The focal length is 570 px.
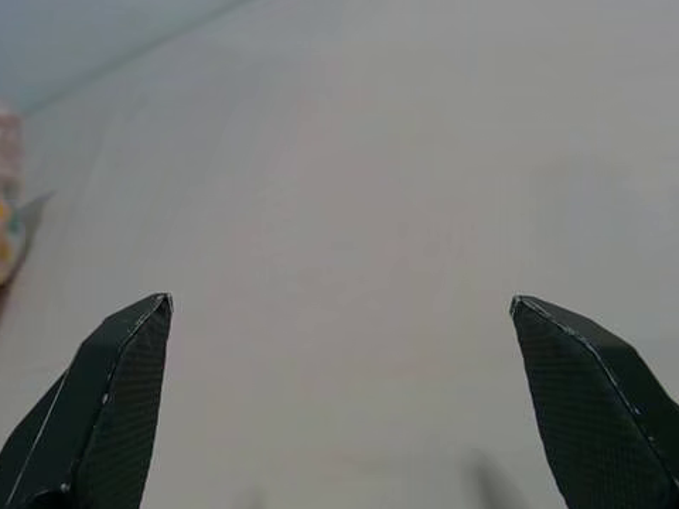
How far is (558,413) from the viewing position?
9.9cm

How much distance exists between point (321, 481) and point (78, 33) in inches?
33.59

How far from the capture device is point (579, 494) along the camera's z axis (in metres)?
0.091

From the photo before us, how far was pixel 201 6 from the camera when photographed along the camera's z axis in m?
0.834

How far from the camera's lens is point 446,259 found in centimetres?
23.1

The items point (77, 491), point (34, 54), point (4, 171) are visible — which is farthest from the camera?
point (34, 54)

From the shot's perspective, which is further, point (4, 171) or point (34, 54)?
point (34, 54)

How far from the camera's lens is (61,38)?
0.826 m

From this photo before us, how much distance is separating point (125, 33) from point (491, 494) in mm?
869

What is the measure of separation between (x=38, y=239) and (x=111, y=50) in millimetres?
502

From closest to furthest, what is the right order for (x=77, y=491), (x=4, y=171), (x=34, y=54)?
(x=77, y=491) → (x=4, y=171) → (x=34, y=54)

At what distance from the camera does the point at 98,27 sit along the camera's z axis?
82.6cm

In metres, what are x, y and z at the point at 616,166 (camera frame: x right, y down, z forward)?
(0.107, -0.034, 0.228)

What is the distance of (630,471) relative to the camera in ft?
0.254

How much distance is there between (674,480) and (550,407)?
0.108ft

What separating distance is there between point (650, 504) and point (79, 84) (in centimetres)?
95.1

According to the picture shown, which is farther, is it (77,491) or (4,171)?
(4,171)

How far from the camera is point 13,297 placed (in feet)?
1.315

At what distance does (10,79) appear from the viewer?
84.7cm

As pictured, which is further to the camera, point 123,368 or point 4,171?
point 4,171

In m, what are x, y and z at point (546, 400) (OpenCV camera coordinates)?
(0.036, 0.026, 0.105)

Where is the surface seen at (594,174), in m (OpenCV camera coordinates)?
(0.099, -0.031, 0.229)
